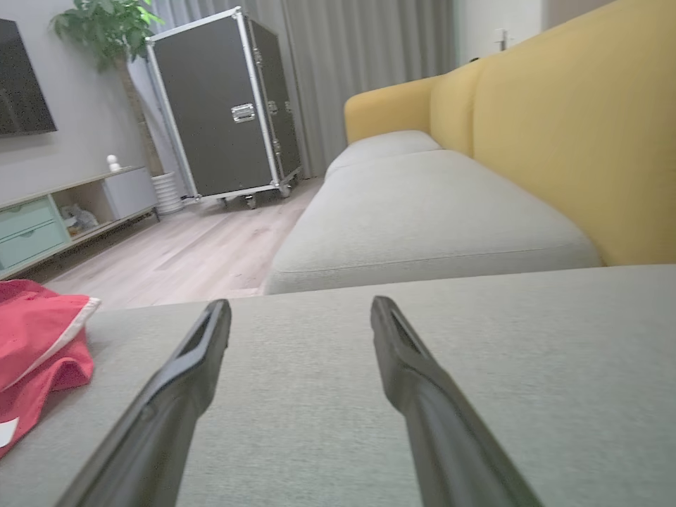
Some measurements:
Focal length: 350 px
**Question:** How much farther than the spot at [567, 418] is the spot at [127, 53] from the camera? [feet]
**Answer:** The extra depth of the spot at [127, 53] over the spot at [567, 418] is 8.6 feet.

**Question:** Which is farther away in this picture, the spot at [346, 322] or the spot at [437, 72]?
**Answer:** Given the spot at [346, 322] and the spot at [437, 72], the farther one from the lens is the spot at [437, 72].

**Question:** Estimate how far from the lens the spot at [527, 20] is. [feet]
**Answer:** From the lens, the spot at [527, 20] is about 5.3 feet away.

